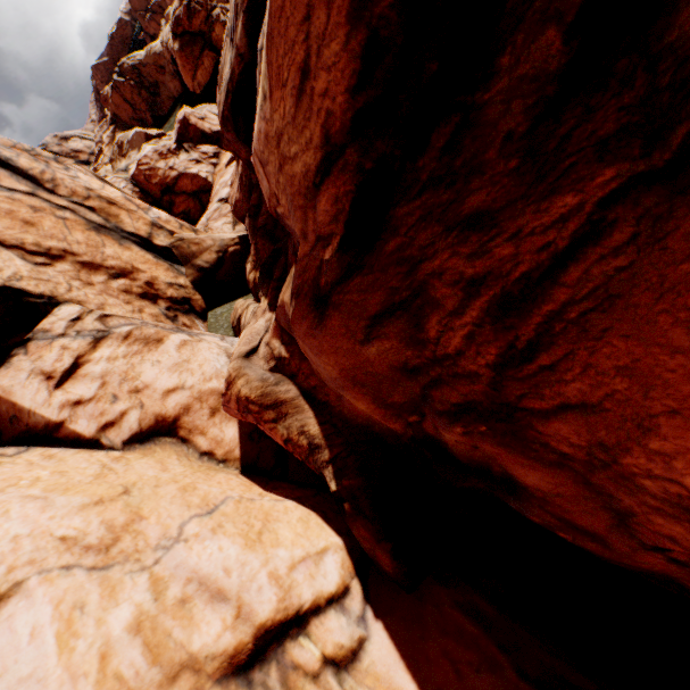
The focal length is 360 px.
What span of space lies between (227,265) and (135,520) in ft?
49.8

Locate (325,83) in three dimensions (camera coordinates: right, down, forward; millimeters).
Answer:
(-214, -2903, 4085)

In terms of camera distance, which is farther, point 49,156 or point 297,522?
point 49,156

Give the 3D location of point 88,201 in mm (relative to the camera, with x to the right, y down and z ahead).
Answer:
(-12423, -6918, 17679)

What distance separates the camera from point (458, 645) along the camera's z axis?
17.3ft

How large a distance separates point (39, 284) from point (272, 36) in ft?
43.5

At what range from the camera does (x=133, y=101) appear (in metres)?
71.7

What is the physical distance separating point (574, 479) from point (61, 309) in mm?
15474

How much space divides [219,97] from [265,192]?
516cm

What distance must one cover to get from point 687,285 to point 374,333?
10.3 feet

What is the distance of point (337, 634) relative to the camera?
5.90 metres

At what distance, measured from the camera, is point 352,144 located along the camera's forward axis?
4.48 metres

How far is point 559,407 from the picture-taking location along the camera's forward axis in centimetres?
359

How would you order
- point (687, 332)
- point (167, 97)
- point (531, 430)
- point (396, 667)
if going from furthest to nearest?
1. point (167, 97)
2. point (396, 667)
3. point (531, 430)
4. point (687, 332)

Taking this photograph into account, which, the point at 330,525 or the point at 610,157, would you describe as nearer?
the point at 610,157

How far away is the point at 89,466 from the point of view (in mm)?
9111

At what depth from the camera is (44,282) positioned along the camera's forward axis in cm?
1317

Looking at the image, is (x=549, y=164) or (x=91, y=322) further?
(x=91, y=322)

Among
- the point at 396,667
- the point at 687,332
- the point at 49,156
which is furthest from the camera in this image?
the point at 49,156

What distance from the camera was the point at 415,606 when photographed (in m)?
6.04

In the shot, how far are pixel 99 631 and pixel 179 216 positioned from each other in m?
31.9

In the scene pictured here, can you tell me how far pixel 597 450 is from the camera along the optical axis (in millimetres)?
3343

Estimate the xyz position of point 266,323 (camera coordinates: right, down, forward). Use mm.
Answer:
(-2141, -585, 9944)
